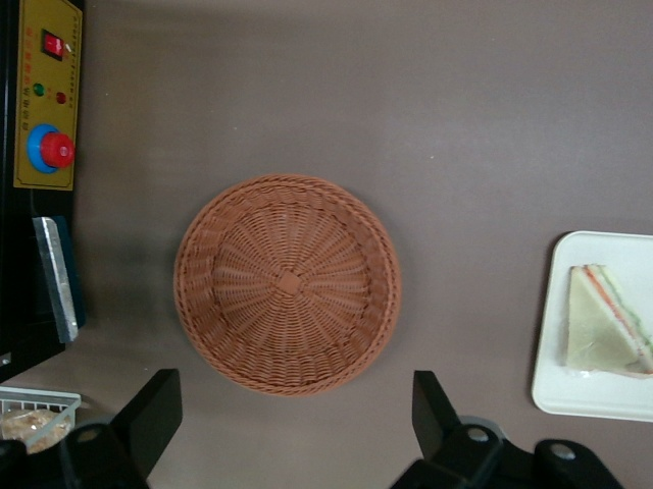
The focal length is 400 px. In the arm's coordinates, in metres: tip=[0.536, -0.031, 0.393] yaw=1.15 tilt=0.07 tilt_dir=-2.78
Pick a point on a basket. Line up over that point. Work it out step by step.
Basket: at (288, 283)
Going straight down, the gripper lands at: (332, 255)
Offset right in the picture ≈ -0.062 m
Offset up in the picture ≈ -0.039 m
Picture right, in the arm's axes = (cos(yaw), sin(yaw)) = (cos(1.15), sin(1.15)) = (0.408, 0.913)
Picture up, in the arm's axes = (-sin(yaw), cos(yaw)) = (-0.913, 0.408)
Move = offset right · picture right + offset up · picture up = -0.062 · (0.408, 0.913) + (-0.039) · (-0.913, 0.408) = (0.010, -0.073) m
Goal = tip + move = (0.536, -0.031) + (0.010, -0.073) = (0.546, -0.104) m
Length of the move = √(0.010² + (-0.073)²) = 0.074 m
Lined up already (within 0.02 m)? 0.074 ≥ 0.02, so no
